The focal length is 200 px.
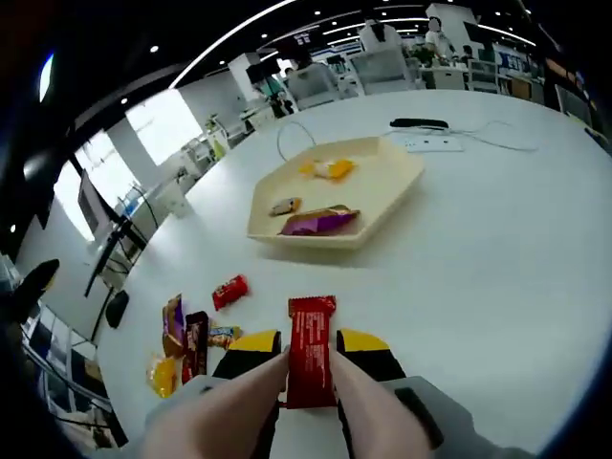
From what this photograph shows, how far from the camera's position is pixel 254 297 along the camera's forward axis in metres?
0.184

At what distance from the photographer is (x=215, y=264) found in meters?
0.245

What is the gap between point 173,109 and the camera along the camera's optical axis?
3421 mm

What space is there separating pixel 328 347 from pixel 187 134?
5.548 metres

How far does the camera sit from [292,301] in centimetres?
14.1

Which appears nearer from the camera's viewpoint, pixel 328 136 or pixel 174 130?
pixel 328 136

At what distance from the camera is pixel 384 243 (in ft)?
0.557

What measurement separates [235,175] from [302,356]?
18.11 inches

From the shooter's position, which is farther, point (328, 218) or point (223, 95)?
point (223, 95)

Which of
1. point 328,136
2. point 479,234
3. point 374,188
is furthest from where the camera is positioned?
point 328,136

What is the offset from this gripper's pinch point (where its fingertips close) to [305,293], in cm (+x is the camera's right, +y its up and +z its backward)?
(-1.4, 0.8, -4.0)

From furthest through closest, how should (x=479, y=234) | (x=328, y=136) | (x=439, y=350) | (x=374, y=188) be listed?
1. (x=328, y=136)
2. (x=374, y=188)
3. (x=479, y=234)
4. (x=439, y=350)

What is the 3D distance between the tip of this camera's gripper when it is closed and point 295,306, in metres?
0.024

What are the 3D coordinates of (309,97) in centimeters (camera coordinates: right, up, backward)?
(0.1, 134.0, -160.3)

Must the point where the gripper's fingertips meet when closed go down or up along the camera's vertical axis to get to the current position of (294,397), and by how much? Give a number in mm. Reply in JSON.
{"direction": "down", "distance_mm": 36}

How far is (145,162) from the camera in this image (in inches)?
125.06

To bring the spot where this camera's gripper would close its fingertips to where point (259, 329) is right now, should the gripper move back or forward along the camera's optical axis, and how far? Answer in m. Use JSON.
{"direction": "forward", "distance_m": 0.030}

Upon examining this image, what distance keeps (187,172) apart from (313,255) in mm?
4843

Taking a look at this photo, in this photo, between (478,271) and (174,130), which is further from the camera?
(174,130)

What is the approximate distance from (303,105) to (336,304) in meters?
2.064

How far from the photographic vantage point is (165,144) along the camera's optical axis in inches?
138.08

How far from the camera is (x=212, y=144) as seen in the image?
3.260 m

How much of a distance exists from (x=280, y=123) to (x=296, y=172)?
0.591 m

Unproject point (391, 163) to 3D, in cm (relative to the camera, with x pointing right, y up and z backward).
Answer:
(10.1, 9.1, -22.3)

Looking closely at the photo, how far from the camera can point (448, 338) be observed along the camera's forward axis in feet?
0.316

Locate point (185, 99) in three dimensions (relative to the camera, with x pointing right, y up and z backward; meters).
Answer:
(-3.162, 3.523, -3.576)

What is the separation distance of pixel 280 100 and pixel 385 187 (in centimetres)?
390.9
